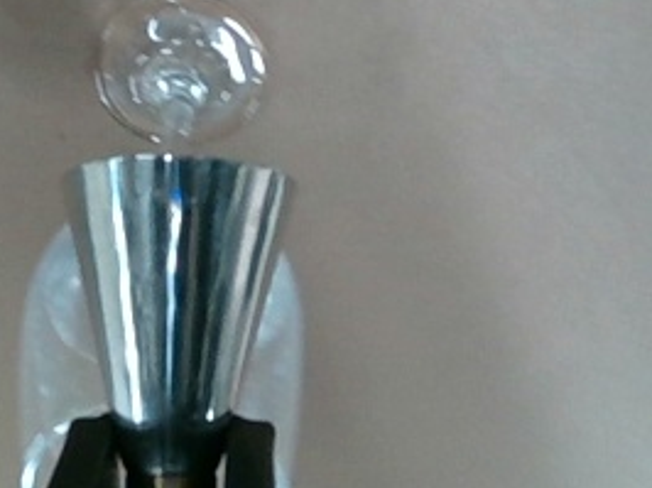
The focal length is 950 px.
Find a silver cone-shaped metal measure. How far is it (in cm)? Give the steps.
Position in the image: (175, 231)
Edges: (178, 158), (178, 472)
Size in pixels = 472 - 158 = 314 px
Actual size ≈ 4.8 cm
Distance = focal length × actual size / size in pixels = 950 × 4.8 / 314 = 14.5 cm
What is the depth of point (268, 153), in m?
0.40
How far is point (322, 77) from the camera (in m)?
0.38
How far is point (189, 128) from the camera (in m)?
0.38
